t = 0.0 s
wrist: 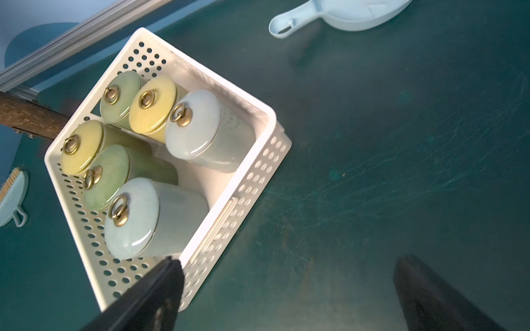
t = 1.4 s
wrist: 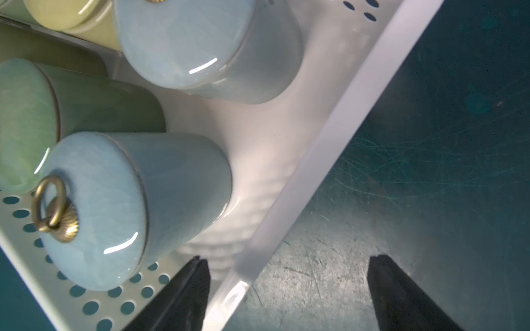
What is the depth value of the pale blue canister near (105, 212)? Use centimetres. Around 11.5 cm
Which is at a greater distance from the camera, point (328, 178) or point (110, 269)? Point (328, 178)
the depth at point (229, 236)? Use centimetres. Around 19.5 cm
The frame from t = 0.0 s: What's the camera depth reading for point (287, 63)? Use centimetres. Around 34.0 cm
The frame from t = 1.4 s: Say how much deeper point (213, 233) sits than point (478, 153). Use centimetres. Around 6.7 cm
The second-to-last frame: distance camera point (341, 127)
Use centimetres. Around 28.1 cm
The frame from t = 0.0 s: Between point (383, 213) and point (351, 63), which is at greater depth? Point (351, 63)
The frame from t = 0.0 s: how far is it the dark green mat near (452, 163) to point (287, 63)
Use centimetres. Around 24.5 cm
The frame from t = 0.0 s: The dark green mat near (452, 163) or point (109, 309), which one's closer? Point (109, 309)
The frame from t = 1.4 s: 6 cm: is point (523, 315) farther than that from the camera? Yep
